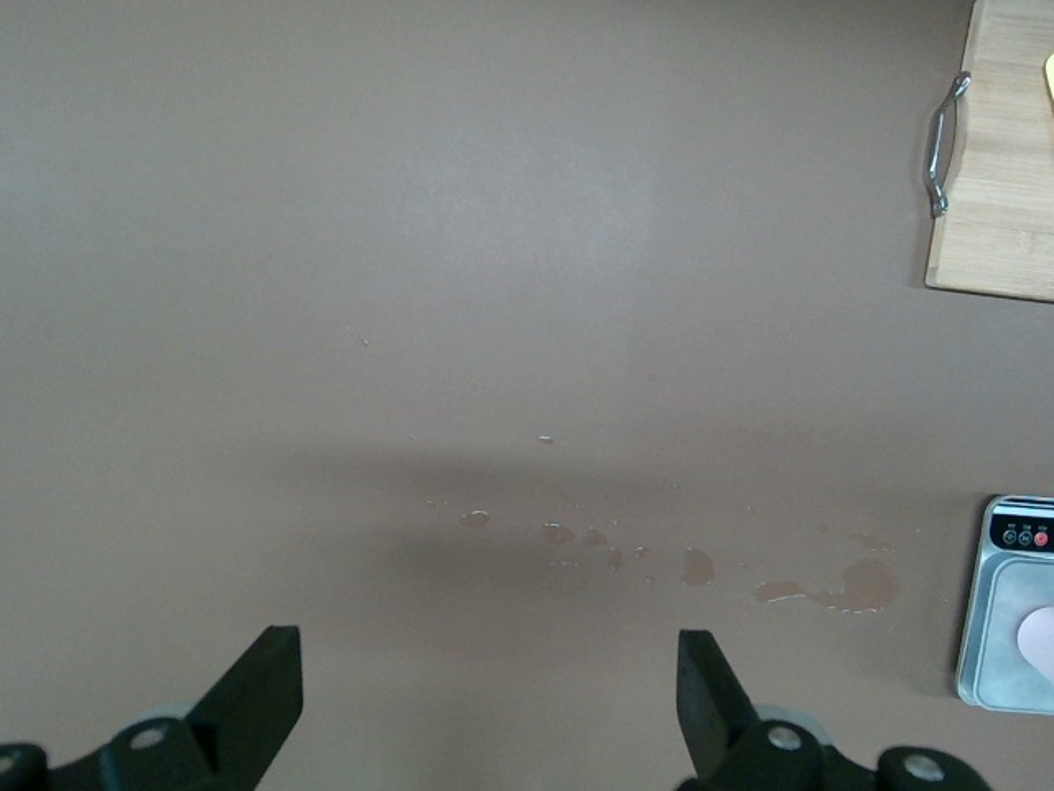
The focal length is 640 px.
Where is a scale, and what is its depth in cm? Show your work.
Position in the image: (1008, 635)
Edges: (1005, 496), (1005, 711)
Span in the image = 711 - 496 = 215 px
True span ≈ 19.5 cm
Depth = focal length · true span / span in the image = 640 · 19.5 / 215 = 58.0 cm
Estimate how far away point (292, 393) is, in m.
0.558
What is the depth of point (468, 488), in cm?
57.3
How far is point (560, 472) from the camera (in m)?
0.574
